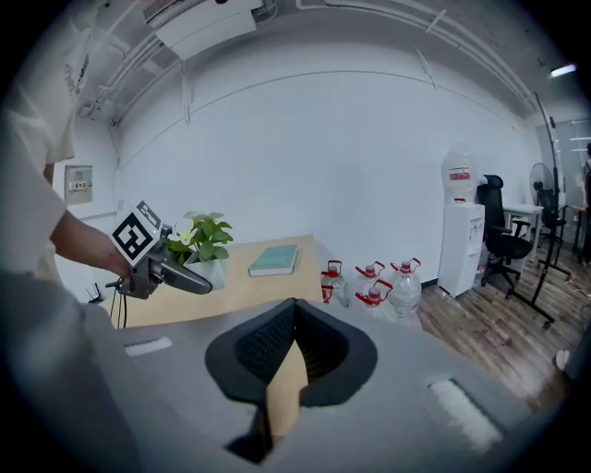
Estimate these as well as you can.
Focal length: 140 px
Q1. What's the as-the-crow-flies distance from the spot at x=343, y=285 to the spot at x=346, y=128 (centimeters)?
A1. About 112 cm.

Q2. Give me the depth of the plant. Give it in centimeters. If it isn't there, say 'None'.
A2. About 21 cm.

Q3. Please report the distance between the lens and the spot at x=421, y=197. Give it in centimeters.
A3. About 90 cm.

